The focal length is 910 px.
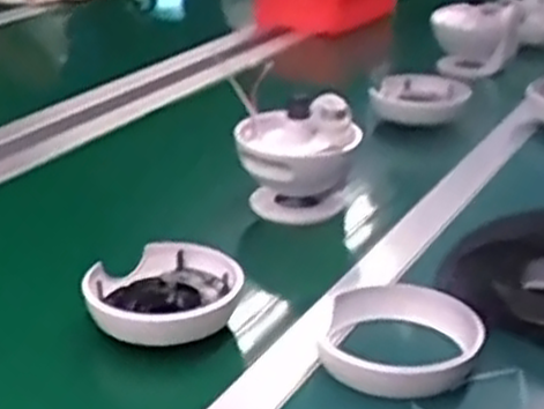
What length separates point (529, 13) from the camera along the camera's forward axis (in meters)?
1.36

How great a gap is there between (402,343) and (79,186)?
0.45m

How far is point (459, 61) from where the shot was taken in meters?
1.35

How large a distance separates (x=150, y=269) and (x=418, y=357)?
0.23 m

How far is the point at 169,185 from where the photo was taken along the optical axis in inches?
40.23

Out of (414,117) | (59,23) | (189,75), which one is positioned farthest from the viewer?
(59,23)

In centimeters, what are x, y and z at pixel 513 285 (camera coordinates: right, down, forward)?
(18.3, 6.2, 69.3)

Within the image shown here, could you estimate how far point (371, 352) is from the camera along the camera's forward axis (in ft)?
2.33

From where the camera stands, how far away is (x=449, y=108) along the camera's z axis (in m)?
1.12

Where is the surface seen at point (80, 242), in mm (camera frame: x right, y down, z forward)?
(-204, 40, 962)

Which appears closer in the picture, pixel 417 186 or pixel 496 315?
pixel 496 315

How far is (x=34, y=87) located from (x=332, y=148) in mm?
1260

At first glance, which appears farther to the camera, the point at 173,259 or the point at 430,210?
the point at 430,210

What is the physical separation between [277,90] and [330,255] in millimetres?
632

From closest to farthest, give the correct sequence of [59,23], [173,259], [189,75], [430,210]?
[173,259] → [189,75] → [430,210] → [59,23]

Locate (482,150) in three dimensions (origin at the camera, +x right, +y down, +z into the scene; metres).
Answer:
(0.274, -0.069, 1.203)

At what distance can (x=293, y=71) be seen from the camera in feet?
5.00

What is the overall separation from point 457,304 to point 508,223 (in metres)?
0.13

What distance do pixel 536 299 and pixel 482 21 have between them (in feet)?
2.19

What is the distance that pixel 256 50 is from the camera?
1450 millimetres

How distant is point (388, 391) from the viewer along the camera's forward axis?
608 mm

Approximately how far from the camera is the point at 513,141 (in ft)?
3.94

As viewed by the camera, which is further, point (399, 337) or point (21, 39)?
point (21, 39)
